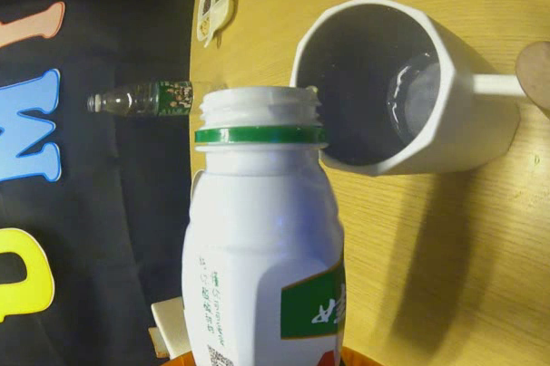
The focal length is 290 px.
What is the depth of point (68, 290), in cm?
66.2
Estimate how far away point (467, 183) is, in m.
0.150
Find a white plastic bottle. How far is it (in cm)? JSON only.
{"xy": [264, 287], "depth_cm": 7.5}
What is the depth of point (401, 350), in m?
0.205
